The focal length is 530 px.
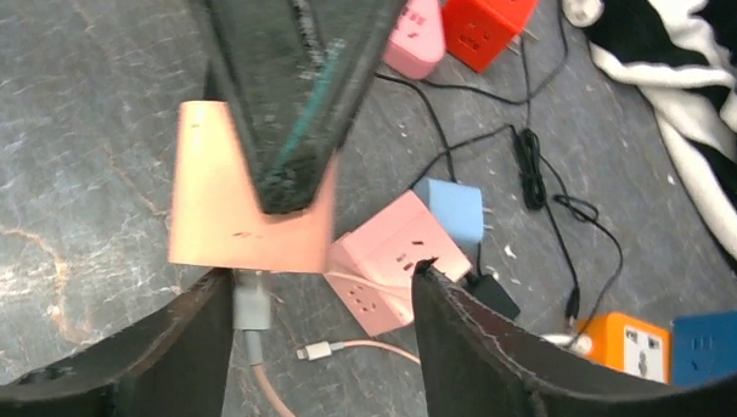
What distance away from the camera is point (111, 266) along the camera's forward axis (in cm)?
29.4

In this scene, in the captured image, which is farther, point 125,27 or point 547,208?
point 547,208

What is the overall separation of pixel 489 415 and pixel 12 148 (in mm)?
320

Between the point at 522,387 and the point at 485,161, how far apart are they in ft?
1.21

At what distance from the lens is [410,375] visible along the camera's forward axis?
1.114ft

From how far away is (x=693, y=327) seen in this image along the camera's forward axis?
1.231 ft

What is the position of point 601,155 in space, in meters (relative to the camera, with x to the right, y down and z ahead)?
(0.202, -0.046, 0.475)

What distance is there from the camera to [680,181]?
50.1cm

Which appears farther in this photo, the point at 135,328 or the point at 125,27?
the point at 125,27

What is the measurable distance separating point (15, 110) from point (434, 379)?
1.014 feet

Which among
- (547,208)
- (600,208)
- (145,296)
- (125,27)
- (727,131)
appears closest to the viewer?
(145,296)

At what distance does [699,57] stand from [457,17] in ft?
0.81

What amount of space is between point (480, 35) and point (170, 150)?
252mm

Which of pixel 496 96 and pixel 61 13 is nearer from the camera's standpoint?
pixel 61 13

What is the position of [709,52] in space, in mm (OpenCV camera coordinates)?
(313, -143, 508)

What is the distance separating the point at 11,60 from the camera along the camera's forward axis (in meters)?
0.31

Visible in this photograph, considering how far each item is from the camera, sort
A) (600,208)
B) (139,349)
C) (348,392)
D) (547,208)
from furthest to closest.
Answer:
(600,208) → (547,208) → (348,392) → (139,349)

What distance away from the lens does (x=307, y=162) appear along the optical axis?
12.5cm

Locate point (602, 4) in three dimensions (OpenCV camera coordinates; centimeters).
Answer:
(21.7, -19.1, 50.9)

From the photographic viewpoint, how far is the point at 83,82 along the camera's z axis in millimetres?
324

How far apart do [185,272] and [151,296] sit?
24 mm

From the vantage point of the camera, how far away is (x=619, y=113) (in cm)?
50.2

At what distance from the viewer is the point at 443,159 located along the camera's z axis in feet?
1.34
